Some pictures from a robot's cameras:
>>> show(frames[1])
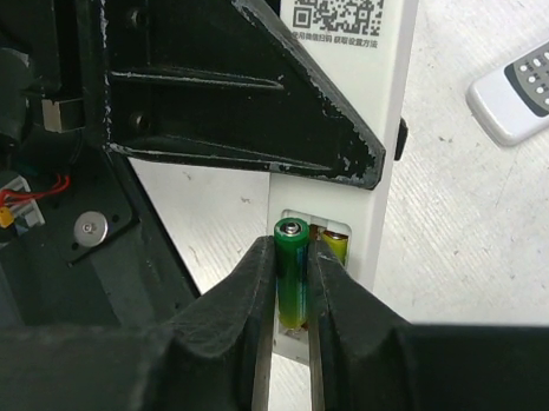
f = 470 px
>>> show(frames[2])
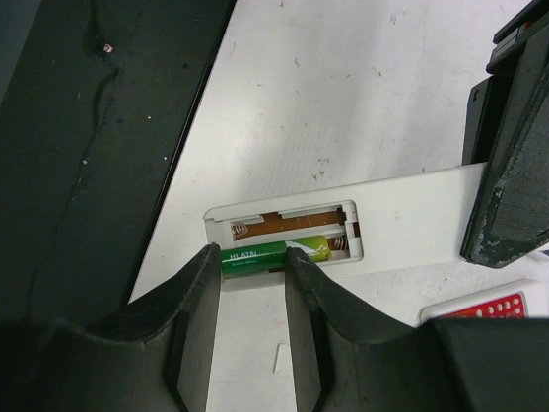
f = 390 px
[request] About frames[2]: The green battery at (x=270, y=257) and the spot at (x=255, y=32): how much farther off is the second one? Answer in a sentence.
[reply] I'd say 18.0 cm.
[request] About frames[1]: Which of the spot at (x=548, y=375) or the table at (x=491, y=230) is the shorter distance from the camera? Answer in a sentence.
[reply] The nearer one is the spot at (x=548, y=375).
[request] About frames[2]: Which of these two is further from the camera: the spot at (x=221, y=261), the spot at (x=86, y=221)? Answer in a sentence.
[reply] That's the spot at (x=86, y=221).
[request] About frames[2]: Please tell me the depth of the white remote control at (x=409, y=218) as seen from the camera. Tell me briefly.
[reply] Roughly 14.6 cm.
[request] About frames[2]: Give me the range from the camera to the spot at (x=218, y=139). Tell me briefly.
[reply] 32.3 cm from the camera.
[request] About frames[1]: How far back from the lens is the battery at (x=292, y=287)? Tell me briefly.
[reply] About 14.7 cm.
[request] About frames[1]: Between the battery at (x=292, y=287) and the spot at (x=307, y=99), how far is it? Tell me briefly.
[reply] About 5.9 cm apart.
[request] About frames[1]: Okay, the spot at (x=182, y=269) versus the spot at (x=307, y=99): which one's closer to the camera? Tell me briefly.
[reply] The spot at (x=307, y=99), by the look of it.
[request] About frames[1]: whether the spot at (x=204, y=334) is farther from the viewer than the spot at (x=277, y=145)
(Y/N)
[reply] N
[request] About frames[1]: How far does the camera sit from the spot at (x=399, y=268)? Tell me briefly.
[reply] 32.6 cm.
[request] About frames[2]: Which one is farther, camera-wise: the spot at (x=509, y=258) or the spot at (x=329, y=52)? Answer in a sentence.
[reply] I think the spot at (x=329, y=52).
